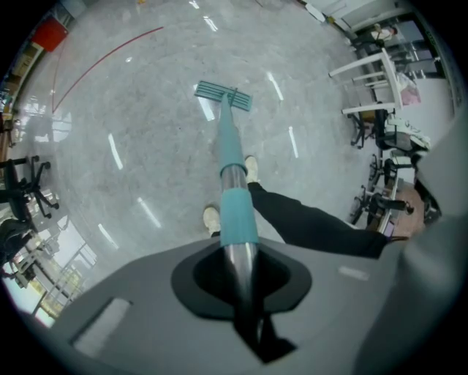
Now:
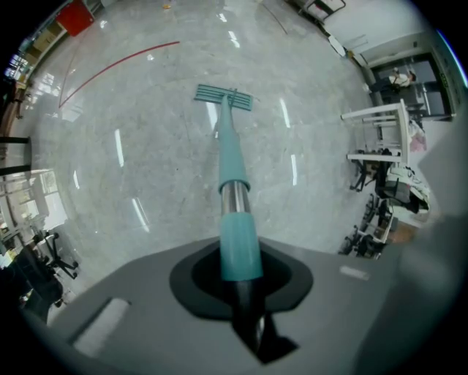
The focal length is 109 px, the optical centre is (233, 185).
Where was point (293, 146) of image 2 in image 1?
[287, 98]
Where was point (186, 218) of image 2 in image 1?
[194, 176]
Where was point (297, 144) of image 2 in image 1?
[291, 97]
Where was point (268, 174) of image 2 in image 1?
[267, 124]
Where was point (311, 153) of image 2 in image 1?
[306, 105]
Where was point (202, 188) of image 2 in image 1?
[206, 142]
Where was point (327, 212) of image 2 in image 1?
[334, 167]
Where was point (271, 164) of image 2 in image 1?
[269, 115]
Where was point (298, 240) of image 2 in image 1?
[310, 196]
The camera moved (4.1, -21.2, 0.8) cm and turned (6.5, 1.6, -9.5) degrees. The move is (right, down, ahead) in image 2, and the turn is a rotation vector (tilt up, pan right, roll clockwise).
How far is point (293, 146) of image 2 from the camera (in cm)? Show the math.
In image 1: (287, 98)
Lens distortion: too large to triangulate
Depth by eye ~ 70.7 cm
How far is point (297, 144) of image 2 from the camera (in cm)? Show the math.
In image 1: (291, 97)
Lens distortion: too large to triangulate
Depth by eye ~ 71.7 cm
